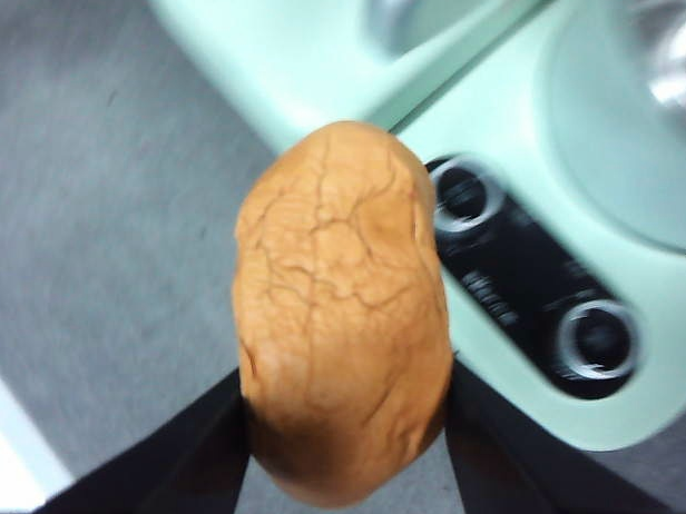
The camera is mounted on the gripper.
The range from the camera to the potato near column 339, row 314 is 9.7 cm.
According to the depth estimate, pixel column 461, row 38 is 22.6 cm from the camera.
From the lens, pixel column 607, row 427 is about 21.9 cm away.
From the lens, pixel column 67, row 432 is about 29.1 cm away.
